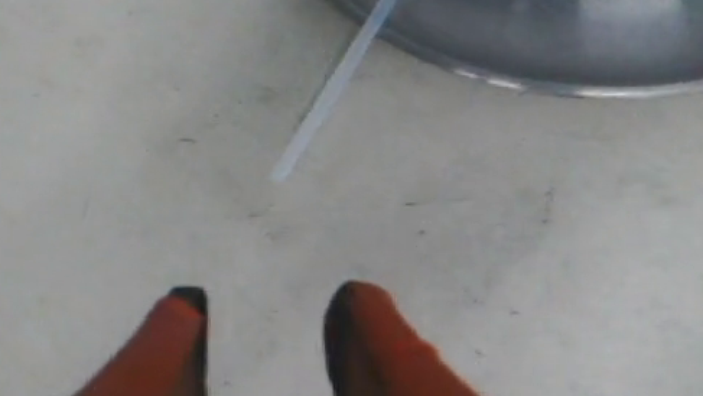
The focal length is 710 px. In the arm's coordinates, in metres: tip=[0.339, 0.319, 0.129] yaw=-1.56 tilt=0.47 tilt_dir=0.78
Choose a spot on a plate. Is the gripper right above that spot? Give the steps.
Plate: pixel (625, 20)
Where the gripper would land: (396, 231)
Gap right in the image ≈ 0.070 m
Gap up in the image ≈ 0.072 m
Image right, in the arm's axes = (cos(yaw), sin(yaw)) = (cos(-1.56), sin(-1.56)) = (0.011, -1.000)
Image up, in the arm's axes = (-sin(yaw), cos(yaw)) = (1.000, 0.011)
Move = gap right × image right + gap up × image up = 0.070 × (0.011, -1.000) + 0.072 × (1.000, 0.011) = (0.073, -0.069) m
Goal = tip + move = (0.339, 0.319) + (0.073, -0.069) = (0.412, 0.250) m
Length of the move = √(0.073² + (-0.069)²) = 0.100 m
Lined up (within 0.02 m)? 0.100 ≥ 0.02, so no
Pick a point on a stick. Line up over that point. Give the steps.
Stick: pixel (355, 51)
Where the gripper would land: (396, 231)
Gap right in the image ≈ -0.017 m
Gap up in the image ≈ 0.064 m
Image right, in the arm's axes = (cos(yaw), sin(yaw)) = (cos(-1.56), sin(-1.56)) = (0.011, -1.000)
Image up, in the arm's axes = (-sin(yaw), cos(yaw)) = (1.000, 0.011)
Move = gap right × image right + gap up × image up = -0.017 × (0.011, -1.000) + 0.064 × (1.000, 0.011) = (0.064, 0.018) m
Goal = tip + move = (0.339, 0.319) + (0.064, 0.018) = (0.403, 0.337) m
Length of the move = √(0.064² + 0.018²) = 0.066 m
Lined up before the move (within 0.02 m)? 0.066 ≥ 0.02, so no
